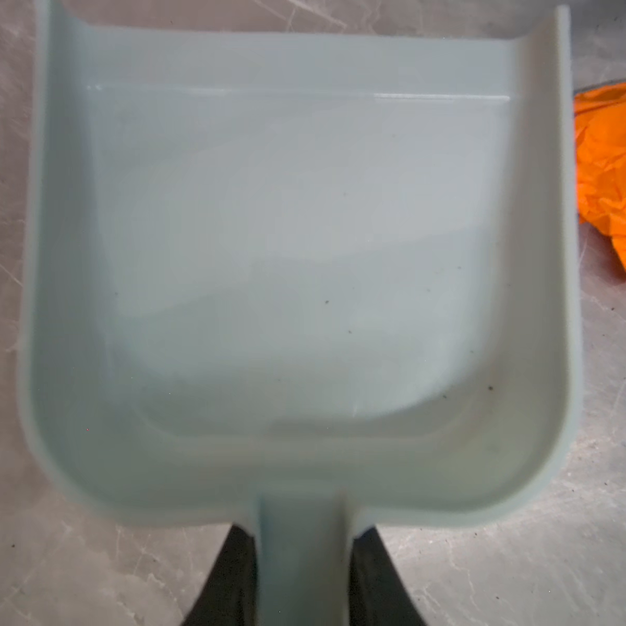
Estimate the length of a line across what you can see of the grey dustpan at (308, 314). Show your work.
Real size ≈ 12.3 cm
Endpoints: (22, 310), (579, 319)
Size in pixels = √((579 - 22)² + (319 - 310)²) = 557 px
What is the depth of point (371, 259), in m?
0.097
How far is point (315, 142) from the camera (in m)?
0.098
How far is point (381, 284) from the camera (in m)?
0.097
